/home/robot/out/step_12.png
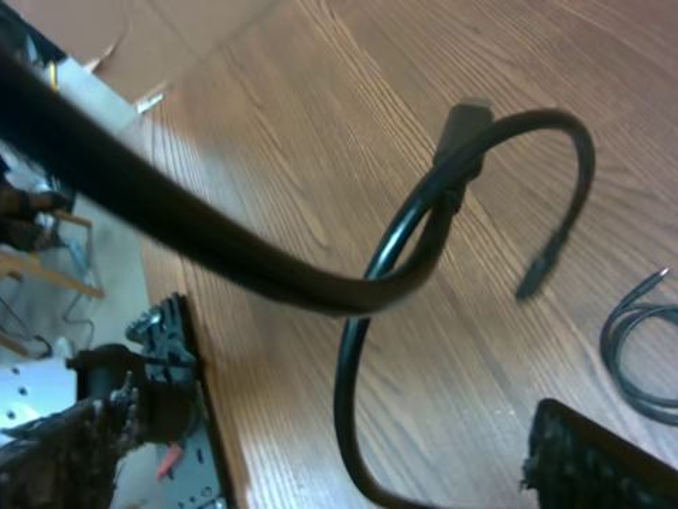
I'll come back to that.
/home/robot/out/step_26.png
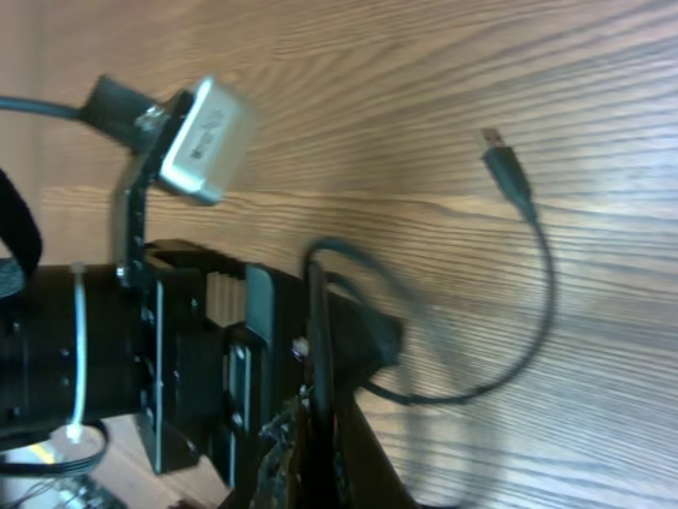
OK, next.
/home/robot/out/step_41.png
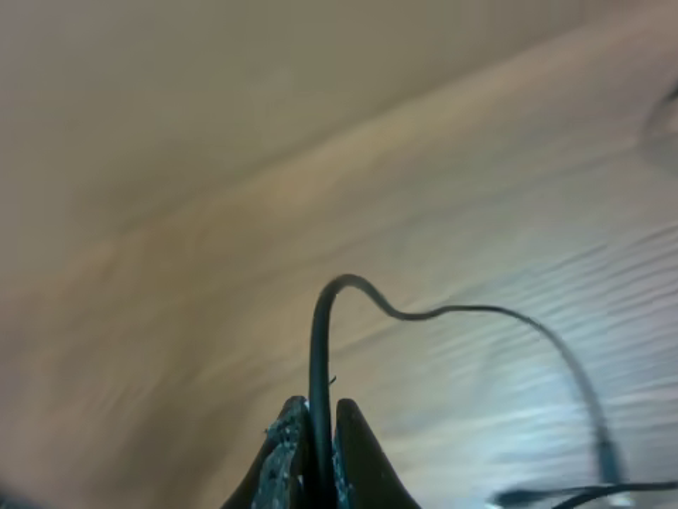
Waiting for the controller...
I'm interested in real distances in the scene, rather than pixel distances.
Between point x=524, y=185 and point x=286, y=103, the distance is 28.8 centimetres.
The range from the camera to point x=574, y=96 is 46.8 centimetres.
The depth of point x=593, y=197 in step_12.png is 42.4 centimetres.
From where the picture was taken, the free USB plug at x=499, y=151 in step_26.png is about 31.8 centimetres away.
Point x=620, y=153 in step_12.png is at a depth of 42.8 centimetres.
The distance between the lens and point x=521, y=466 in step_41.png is 37.5 centimetres.
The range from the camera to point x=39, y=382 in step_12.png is 35.7 centimetres.
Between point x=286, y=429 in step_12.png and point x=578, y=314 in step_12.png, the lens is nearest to point x=578, y=314 in step_12.png.
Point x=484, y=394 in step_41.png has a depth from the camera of 40.6 centimetres.
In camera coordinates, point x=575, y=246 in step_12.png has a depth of 41.6 centimetres.
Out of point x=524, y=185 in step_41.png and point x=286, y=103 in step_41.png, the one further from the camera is point x=286, y=103 in step_41.png.
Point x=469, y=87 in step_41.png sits 52.7 centimetres from the camera.
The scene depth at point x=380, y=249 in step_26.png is 37.5 centimetres.
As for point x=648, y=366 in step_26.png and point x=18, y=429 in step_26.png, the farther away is point x=648, y=366 in step_26.png.
